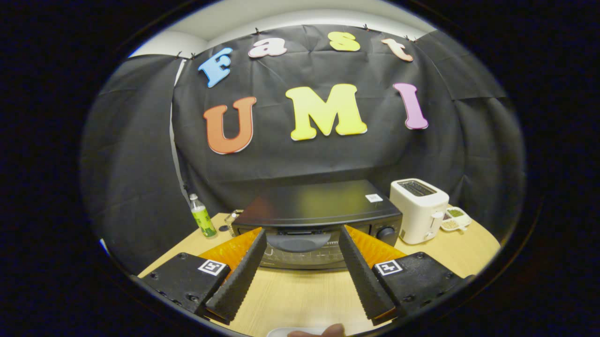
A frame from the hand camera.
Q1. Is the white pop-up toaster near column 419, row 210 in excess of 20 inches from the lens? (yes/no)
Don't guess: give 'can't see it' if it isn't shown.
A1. no

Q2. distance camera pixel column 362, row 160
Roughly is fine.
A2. 24 inches

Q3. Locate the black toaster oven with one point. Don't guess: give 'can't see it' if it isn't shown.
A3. column 319, row 210

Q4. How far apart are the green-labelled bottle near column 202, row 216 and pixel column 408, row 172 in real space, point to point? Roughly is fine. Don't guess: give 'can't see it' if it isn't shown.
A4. 36 inches

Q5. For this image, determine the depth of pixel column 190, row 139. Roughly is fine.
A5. 24 inches

